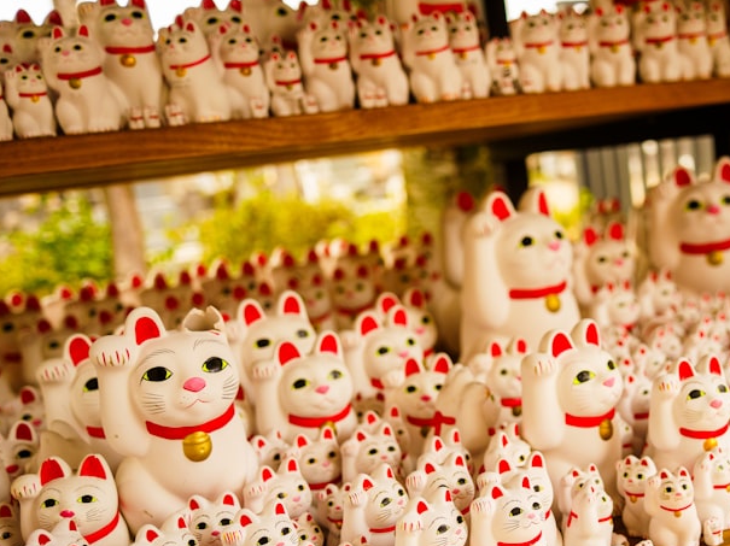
- What's the depth to the red collar located at [191, 428]? Roughly is fine. Tell me briefly.
- About 6 feet from the camera.
- I want the one farther from the camera, pixel [695, 40] or pixel [80, 99]. Answer in a sentence.
- Pixel [695, 40], it's more distant.
- I need to know which of pixel [712, 434] and pixel [519, 60] is farther from the camera. Answer in a sentence.
- Pixel [519, 60] is more distant.
- Report the depth value at the ceramic cat statue located at [170, 414]. Roughly is fine. Answer in a sentence.
- It's 6 feet away.
